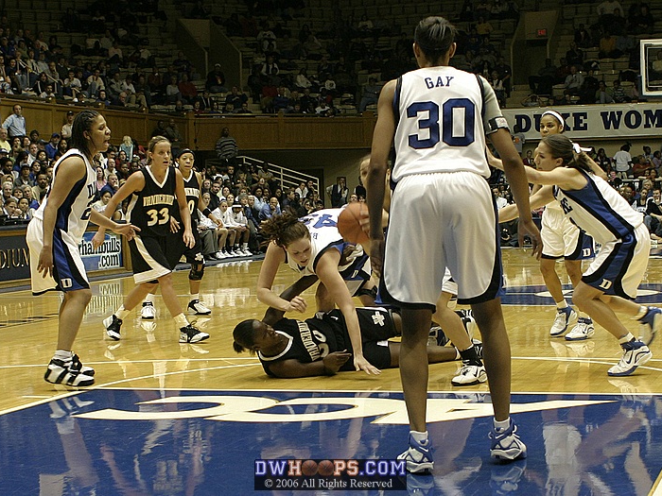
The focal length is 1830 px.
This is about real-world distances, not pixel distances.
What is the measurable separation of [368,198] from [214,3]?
56.7 meters

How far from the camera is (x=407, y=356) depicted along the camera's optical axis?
743 centimetres

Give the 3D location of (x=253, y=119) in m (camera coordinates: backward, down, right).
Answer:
(-54.69, -3.85, -2.31)

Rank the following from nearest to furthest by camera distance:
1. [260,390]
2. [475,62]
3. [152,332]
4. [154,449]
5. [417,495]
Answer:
[417,495]
[154,449]
[260,390]
[152,332]
[475,62]

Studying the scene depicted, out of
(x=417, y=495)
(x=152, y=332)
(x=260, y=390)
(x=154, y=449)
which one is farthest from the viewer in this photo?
(x=152, y=332)

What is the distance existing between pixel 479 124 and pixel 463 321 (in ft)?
16.7

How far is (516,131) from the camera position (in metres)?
54.2

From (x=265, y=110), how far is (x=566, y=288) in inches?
1338

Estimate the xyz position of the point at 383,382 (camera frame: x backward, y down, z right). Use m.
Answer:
(-11.42, 0.84, 0.33)

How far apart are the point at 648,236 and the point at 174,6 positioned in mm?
50126

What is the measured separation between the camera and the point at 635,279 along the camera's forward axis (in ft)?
39.0

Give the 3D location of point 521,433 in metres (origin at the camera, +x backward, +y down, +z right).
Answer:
(-8.39, 0.85, 0.88)

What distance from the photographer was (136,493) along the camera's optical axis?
22.6ft

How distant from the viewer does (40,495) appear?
689cm

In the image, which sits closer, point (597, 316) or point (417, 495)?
point (417, 495)

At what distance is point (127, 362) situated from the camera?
13766mm

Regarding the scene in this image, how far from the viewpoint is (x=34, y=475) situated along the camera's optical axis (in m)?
7.48

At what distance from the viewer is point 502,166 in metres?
8.35

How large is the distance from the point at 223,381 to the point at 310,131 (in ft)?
144

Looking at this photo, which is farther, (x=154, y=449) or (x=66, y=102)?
(x=66, y=102)

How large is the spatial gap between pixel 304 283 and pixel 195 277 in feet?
23.6

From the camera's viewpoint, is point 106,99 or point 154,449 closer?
point 154,449

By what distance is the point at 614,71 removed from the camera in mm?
56500
